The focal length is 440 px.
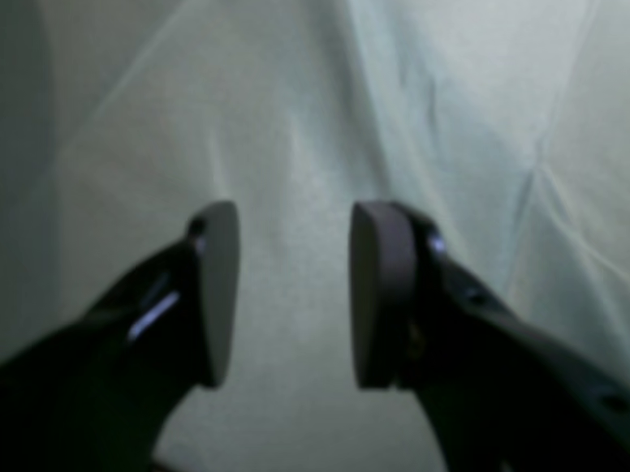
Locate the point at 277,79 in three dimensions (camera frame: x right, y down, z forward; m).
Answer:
(-0.023, -0.096, 0.274)

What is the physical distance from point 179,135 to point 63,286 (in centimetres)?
10.2

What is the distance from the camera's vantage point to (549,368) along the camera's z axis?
6.2cm

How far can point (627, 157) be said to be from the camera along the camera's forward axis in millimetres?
300

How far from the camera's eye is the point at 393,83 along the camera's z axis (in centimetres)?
28.8

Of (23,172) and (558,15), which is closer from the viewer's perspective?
(23,172)

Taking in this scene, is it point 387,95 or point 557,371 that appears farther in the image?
point 387,95

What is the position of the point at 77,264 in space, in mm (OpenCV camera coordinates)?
(-119, 14, 215)

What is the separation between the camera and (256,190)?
24.6 cm

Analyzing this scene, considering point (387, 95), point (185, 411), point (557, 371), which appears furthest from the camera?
point (387, 95)

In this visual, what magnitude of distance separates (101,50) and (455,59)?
224 millimetres

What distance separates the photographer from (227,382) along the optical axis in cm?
20.9

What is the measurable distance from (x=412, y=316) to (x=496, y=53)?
0.926 ft

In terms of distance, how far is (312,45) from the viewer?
11.30 inches

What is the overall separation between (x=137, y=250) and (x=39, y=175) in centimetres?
6.7

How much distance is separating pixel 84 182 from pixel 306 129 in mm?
127

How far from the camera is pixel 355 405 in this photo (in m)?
0.22

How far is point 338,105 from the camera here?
275mm

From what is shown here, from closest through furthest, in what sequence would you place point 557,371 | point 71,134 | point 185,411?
1. point 557,371
2. point 185,411
3. point 71,134

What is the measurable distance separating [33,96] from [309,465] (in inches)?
9.64

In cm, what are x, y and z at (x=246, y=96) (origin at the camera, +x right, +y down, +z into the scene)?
(-4.1, -8.3, 26.6)

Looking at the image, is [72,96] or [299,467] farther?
[72,96]

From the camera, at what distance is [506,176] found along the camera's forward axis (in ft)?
0.91
